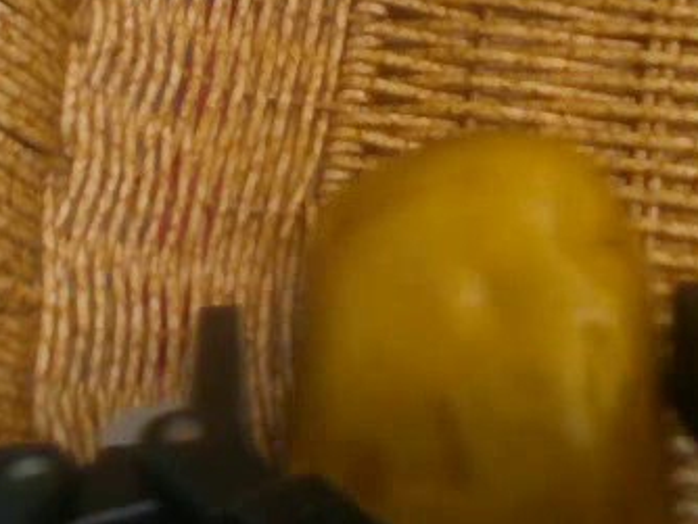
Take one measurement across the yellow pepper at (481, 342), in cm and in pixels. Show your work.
Physical size ≈ 5.7 cm
Opposite edges: (294, 357), (658, 328)
Apparent size = √((658 - 294)² + (357 - 328)²) = 365 px
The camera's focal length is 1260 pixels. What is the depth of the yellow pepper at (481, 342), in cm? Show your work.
Distance = focal length · physical size / apparent size = 1260 · 5.7 / 365 = 19.7 cm
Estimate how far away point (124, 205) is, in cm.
23.6
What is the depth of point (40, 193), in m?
0.231
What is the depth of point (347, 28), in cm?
25.1
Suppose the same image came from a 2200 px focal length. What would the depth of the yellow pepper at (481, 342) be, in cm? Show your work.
Distance = focal length · physical size / apparent size = 2200 · 5.7 / 365 = 34.4 cm
